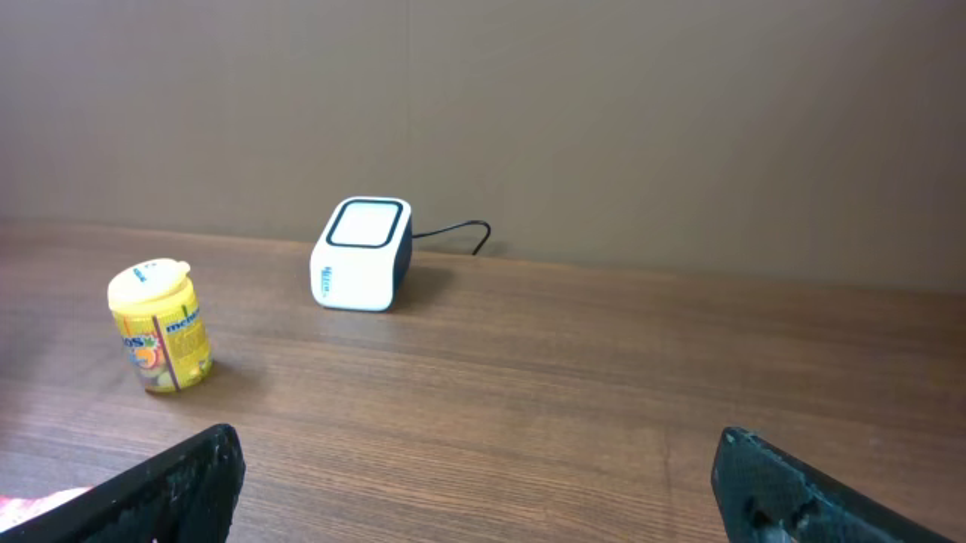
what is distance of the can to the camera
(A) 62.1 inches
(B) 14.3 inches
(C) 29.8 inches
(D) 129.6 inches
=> B
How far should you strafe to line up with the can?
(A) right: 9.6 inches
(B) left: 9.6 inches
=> B
